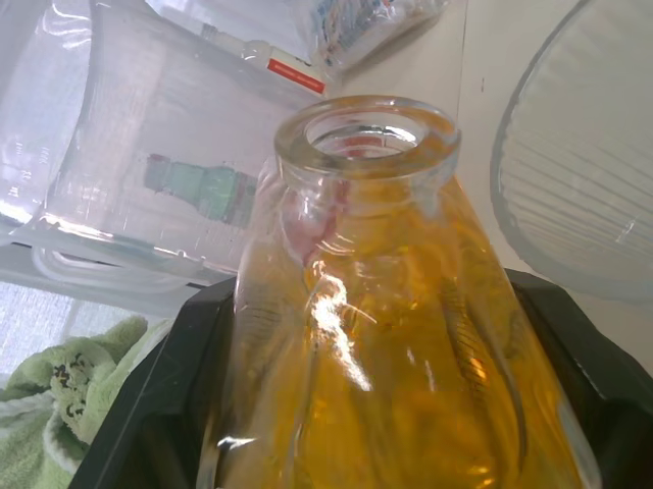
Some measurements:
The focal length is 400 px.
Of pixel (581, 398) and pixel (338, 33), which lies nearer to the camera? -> pixel (581, 398)
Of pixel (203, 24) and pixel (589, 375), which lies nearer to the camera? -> pixel (589, 375)
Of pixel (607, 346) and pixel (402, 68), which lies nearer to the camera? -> pixel (607, 346)
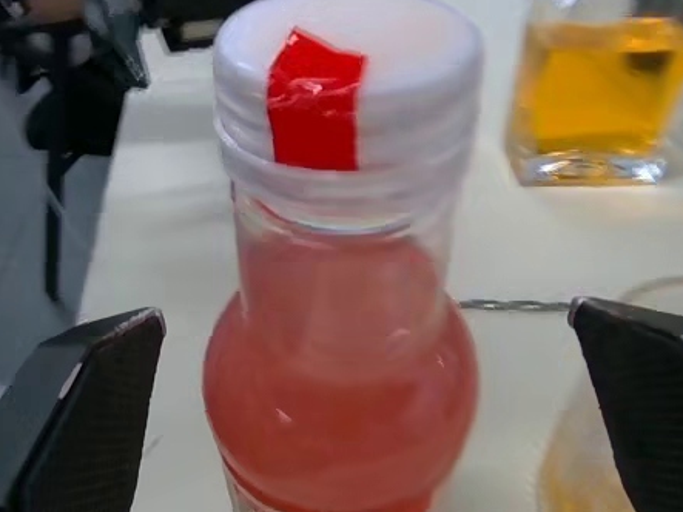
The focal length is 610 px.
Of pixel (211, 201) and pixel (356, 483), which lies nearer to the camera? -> pixel (356, 483)
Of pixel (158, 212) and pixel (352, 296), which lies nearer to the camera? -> pixel (352, 296)
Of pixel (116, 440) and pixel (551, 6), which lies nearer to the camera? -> pixel (116, 440)
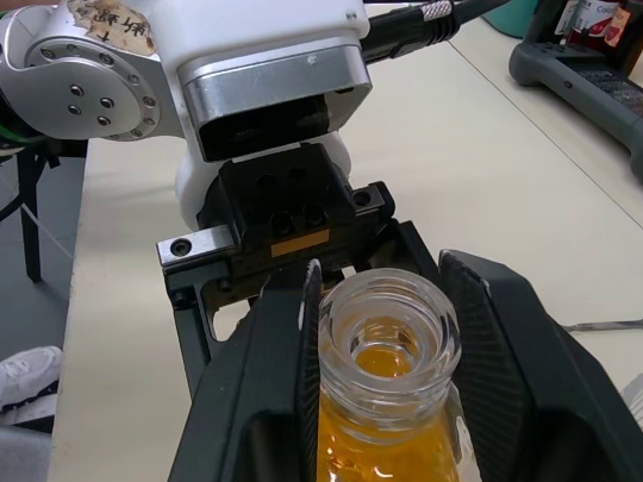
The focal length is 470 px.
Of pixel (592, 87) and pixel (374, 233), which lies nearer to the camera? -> pixel (374, 233)
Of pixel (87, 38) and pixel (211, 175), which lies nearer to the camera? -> pixel (211, 175)
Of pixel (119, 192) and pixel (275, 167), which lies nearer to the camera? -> pixel (275, 167)
